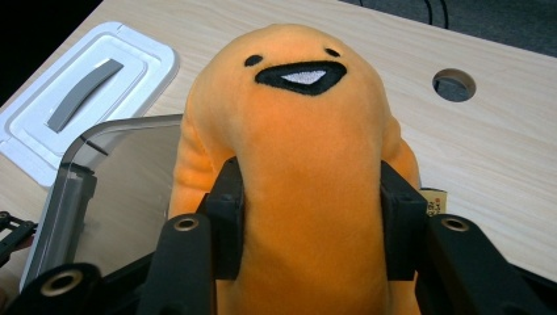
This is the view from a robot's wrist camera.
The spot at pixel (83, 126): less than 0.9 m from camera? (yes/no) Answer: yes
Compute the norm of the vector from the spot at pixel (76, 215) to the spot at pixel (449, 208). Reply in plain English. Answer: approx 0.339 m
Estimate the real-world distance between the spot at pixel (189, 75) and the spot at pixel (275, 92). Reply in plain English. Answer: Straight line: 0.354 m.
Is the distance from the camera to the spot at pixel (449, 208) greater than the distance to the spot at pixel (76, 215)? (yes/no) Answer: yes
